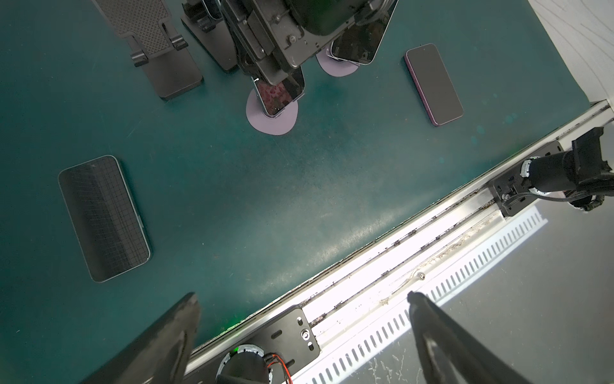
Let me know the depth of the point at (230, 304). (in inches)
Approximately 11.8 inches.
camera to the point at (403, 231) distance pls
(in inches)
The depth is 14.1 inches.
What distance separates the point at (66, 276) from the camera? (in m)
0.273 metres.
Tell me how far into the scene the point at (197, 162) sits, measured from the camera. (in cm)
It's about 32.0 centimetres away.
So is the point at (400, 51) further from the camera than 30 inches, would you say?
No.
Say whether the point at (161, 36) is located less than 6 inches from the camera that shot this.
No.
